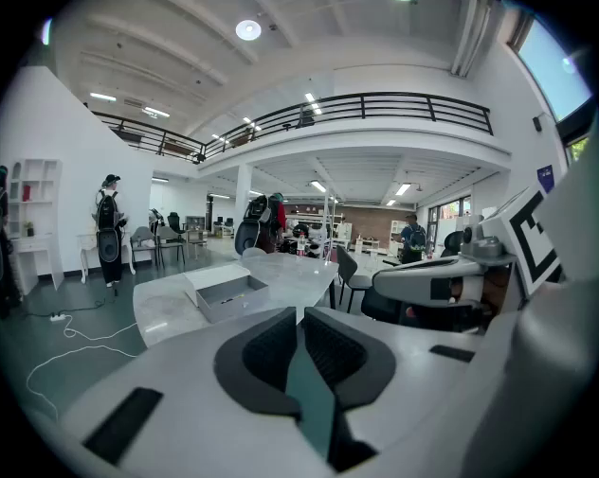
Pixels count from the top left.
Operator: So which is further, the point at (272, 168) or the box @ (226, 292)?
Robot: point at (272, 168)
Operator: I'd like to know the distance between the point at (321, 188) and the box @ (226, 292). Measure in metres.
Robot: 4.418
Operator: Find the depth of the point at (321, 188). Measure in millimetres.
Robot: 4412
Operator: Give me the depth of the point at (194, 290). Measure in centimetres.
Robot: 40.1
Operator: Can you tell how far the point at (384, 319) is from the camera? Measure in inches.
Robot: 33.2
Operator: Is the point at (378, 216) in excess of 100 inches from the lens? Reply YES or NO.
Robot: YES
